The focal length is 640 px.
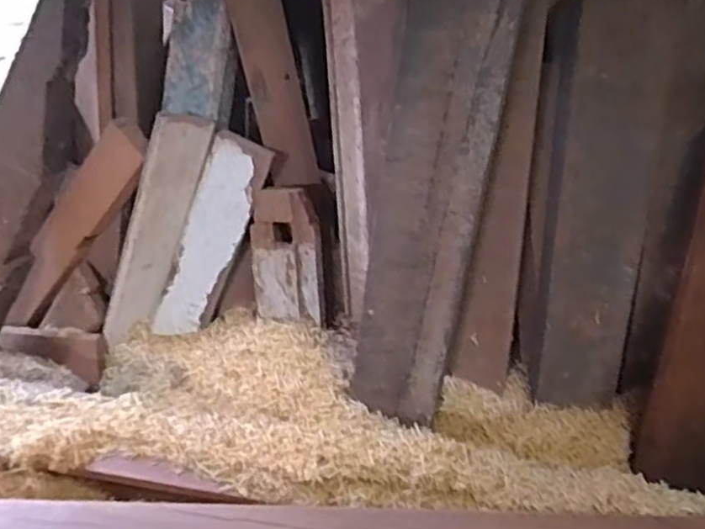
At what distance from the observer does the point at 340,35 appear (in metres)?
1.055

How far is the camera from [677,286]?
3.188 feet

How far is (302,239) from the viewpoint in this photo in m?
1.227

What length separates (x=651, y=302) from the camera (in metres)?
1.009

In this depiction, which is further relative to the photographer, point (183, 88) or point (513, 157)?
point (183, 88)

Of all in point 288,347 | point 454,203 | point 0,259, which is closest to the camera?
point 454,203

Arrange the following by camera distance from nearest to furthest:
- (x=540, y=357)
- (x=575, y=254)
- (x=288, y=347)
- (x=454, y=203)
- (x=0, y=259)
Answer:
(x=454, y=203) → (x=575, y=254) → (x=540, y=357) → (x=288, y=347) → (x=0, y=259)

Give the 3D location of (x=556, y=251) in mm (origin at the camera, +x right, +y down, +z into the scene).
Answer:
(333, -20, 1002)

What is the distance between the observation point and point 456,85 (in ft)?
2.701

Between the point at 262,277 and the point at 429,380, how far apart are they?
0.410 metres

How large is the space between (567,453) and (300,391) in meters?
0.479

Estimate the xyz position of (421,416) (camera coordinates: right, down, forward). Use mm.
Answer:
(121, 260, 1083)

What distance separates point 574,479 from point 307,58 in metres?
0.997

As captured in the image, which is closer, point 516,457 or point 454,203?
point 454,203

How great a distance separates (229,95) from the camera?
121.8 centimetres

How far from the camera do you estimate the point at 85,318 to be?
55.69 inches

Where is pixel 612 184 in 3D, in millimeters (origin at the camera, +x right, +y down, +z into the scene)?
(395, -121, 924)

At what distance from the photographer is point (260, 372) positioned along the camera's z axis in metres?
1.202

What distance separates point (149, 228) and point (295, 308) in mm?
313

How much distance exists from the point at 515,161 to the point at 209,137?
55.6 cm

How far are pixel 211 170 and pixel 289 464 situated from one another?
0.547 meters

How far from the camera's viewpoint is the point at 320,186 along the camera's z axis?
4.147ft

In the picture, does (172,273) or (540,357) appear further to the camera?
(172,273)
